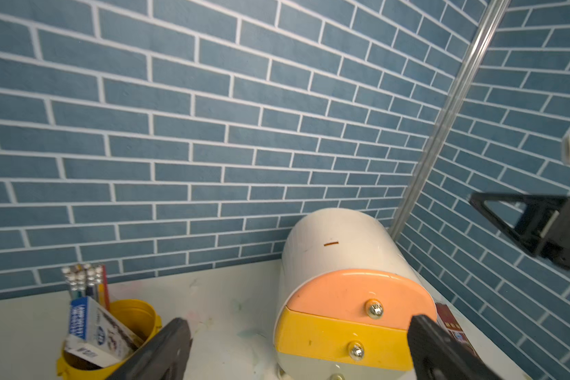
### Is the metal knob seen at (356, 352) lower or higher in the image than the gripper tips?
lower

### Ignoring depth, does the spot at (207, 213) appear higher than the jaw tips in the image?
yes

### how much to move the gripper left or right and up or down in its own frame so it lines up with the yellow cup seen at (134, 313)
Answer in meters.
0.245 meters left and 0.221 meters down

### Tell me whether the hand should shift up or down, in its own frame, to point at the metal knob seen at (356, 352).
down

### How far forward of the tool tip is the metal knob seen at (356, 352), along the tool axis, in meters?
0.136 meters

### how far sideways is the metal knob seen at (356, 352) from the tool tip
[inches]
3.3 inches right

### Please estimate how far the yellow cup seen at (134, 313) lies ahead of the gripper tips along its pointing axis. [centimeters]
16.5 centimeters

